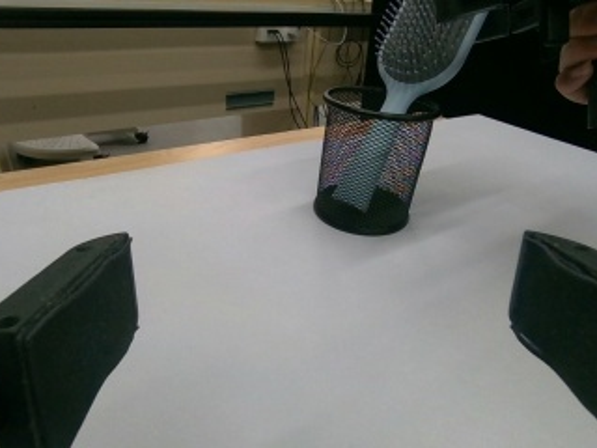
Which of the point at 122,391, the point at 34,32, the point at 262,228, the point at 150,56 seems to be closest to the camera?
the point at 122,391

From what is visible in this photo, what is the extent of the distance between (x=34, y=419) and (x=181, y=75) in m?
1.484

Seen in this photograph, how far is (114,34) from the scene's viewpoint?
1.204m

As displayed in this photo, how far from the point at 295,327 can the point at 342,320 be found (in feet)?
0.095

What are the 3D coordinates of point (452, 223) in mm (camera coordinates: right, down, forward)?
(132, -1, 356)

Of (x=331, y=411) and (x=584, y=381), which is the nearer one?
(x=584, y=381)

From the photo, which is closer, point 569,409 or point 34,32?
point 569,409

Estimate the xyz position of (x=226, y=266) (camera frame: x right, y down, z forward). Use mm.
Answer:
(-50, 29, 278)

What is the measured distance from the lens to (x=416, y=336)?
0.774ft

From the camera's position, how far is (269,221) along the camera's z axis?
0.336m

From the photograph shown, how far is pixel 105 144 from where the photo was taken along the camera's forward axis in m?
1.962

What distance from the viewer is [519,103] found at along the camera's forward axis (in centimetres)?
99.4

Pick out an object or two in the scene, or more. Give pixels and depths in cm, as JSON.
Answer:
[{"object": "cup", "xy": [374, 159], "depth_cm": 29.9}, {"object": "brush", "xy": [418, 47], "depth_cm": 32.0}]

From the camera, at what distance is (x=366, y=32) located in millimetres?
1697

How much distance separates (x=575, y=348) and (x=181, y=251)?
252mm

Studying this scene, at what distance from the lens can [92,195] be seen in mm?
349

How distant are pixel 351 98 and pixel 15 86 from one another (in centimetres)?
121.3

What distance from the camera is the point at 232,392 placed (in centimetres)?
19.2
